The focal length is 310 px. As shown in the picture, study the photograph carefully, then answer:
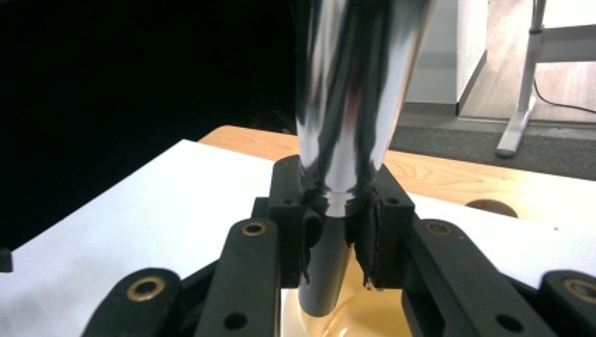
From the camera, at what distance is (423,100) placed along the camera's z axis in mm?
1604

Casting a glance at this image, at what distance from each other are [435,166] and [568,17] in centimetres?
183.0

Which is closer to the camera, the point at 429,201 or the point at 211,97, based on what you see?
the point at 429,201

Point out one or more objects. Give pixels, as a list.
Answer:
- shiny metal handle [347,127]

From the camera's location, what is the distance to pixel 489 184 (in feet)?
1.129

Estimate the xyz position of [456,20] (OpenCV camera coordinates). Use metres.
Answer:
(0.689, -0.643, 1.317)

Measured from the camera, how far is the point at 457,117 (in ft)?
5.069

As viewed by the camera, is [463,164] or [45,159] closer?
[463,164]

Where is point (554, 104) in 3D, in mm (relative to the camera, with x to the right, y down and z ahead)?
(1185, -293, 1398)

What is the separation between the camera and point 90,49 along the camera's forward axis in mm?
919

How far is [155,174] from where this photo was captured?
1.746 feet

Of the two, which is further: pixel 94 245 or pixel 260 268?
pixel 94 245

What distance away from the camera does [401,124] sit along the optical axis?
163.1cm

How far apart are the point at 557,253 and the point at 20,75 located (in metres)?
1.147

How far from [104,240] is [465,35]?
65.43 inches

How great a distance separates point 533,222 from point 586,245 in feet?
0.120

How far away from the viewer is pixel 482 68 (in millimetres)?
1882

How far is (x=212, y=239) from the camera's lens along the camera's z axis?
0.364 meters
